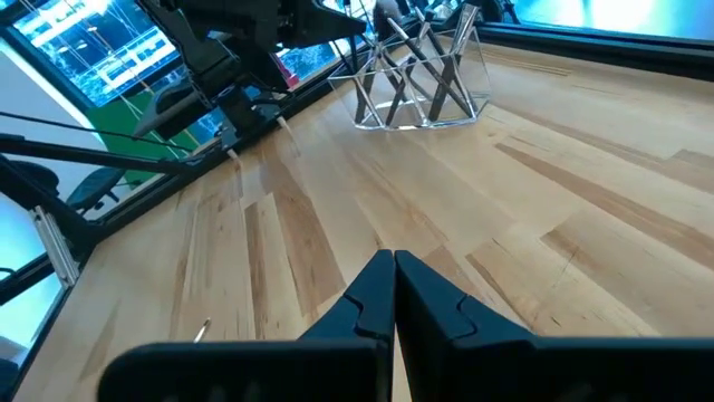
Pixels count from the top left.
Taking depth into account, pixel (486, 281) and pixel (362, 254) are one hundred twelve millimetres apart.
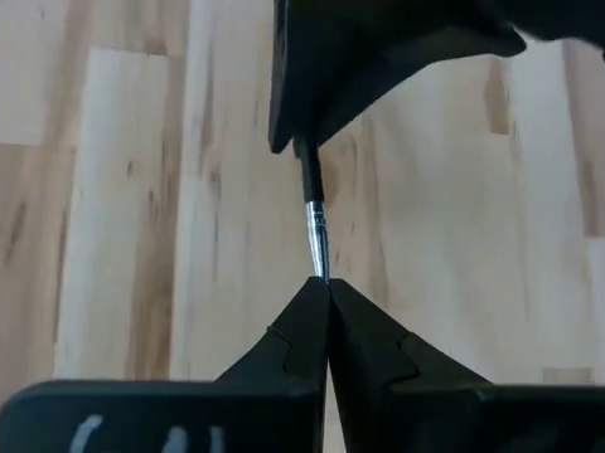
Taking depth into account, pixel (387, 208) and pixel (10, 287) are one hundred sixty-six millimetres apart.
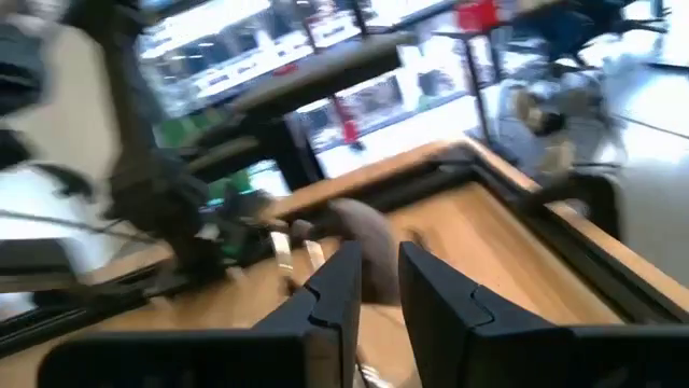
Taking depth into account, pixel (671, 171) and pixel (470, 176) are one thousand seven hundred ten millimetres apart.
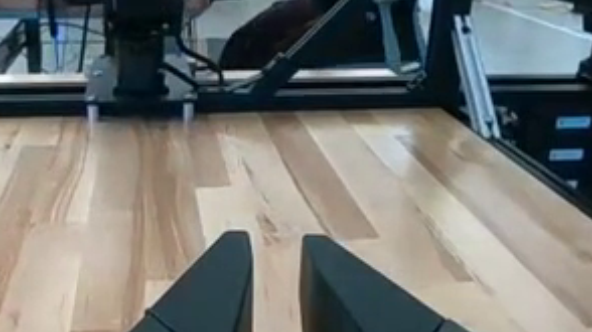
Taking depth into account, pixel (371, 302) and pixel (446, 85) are seven hundred twenty-five millimetres apart.
